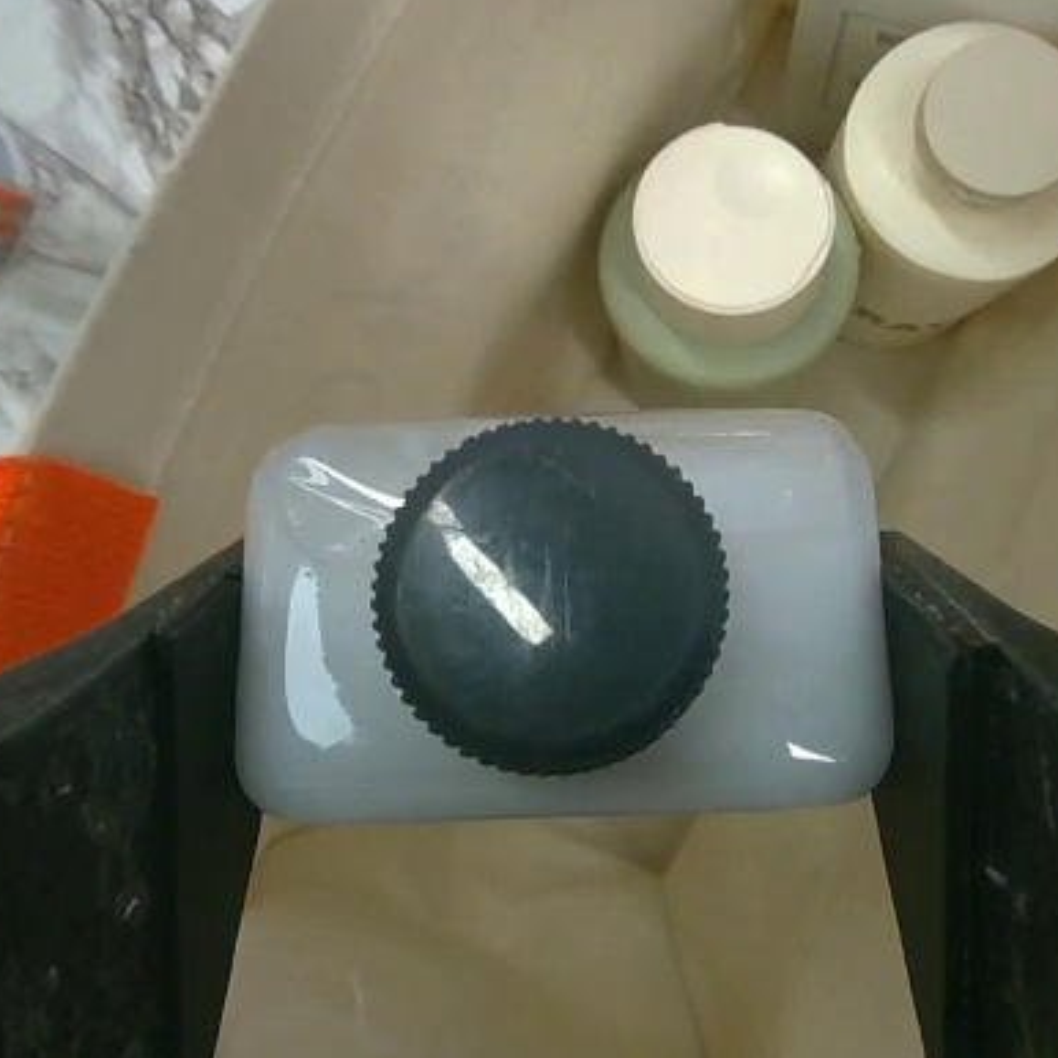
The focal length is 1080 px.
the white dark-capped bottle at (x=552, y=590) measured length - 7.1cm
required jaw opening for the white dark-capped bottle at (x=552, y=590) - 4.2cm
the white dark-capped bottle at (x=552, y=590) camera depth - 10.4cm
